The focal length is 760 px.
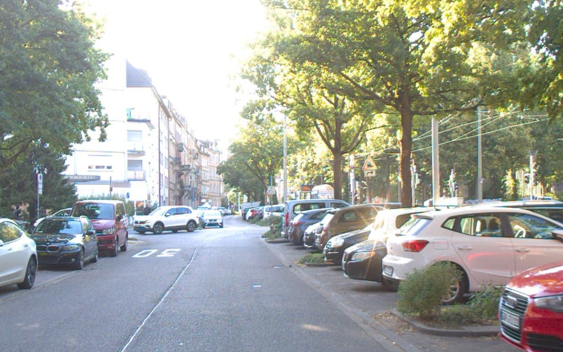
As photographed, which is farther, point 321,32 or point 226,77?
point 226,77

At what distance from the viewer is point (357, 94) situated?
23827 mm

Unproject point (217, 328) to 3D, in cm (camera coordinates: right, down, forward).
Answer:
(-80, 183, 943)

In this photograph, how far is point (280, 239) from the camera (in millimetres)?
33622

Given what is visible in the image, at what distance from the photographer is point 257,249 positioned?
29715mm

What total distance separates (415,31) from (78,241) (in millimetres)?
10975

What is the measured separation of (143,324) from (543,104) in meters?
14.9

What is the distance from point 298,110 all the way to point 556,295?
25915mm

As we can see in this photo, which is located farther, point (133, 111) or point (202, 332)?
point (133, 111)

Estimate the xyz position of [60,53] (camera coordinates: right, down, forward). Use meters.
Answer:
(-8.14, -4.30, 27.55)

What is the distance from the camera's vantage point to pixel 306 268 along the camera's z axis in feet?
66.4

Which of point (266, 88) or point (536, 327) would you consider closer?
point (536, 327)

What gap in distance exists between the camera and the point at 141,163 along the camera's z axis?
79.3 metres

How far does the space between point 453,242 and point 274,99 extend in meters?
24.3

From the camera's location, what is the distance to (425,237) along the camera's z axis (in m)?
11.7

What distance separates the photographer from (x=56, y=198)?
52.8m

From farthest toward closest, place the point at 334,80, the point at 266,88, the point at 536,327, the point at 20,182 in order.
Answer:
the point at 20,182 → the point at 266,88 → the point at 334,80 → the point at 536,327

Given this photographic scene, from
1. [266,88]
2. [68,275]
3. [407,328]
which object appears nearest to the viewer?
[407,328]

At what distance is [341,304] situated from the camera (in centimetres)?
1217

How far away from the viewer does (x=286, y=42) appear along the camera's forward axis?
19.9 meters

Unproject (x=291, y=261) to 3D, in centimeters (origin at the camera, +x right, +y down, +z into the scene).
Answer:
(32, 253, 2349)

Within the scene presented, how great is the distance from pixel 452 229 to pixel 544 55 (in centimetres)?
823

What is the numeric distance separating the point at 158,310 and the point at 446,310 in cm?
422
